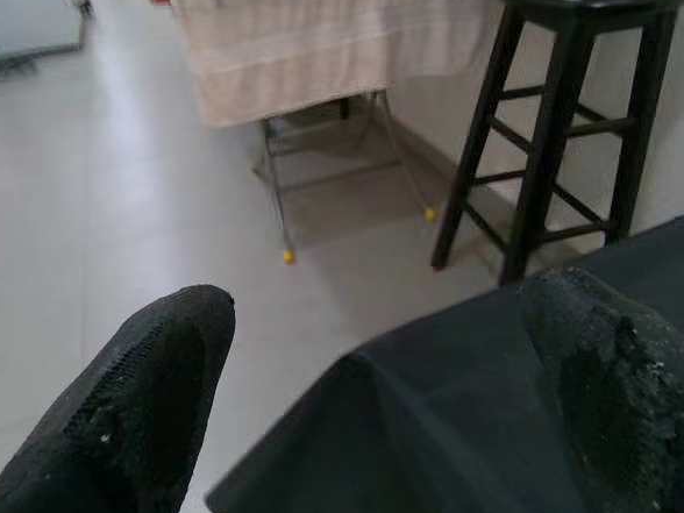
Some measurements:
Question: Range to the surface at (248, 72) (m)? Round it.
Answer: 0.80 metres

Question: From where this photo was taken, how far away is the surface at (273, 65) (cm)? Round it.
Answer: 81 centimetres

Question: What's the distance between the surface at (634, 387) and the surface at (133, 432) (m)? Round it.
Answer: 0.07 metres

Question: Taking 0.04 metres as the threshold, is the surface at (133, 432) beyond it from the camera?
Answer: yes

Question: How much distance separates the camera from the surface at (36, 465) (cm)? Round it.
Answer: 6 centimetres

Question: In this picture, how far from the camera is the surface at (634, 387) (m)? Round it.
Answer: 0.07 metres

